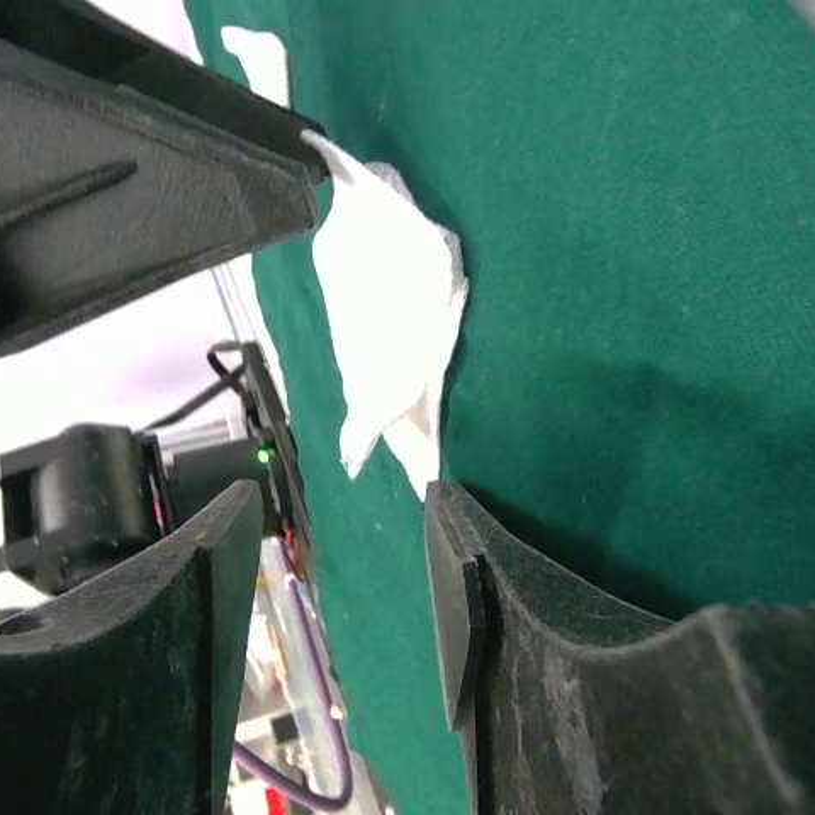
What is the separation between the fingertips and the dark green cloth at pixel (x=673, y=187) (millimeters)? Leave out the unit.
95

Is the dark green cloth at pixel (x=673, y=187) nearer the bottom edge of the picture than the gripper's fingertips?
no

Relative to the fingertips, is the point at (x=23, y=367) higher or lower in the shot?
higher

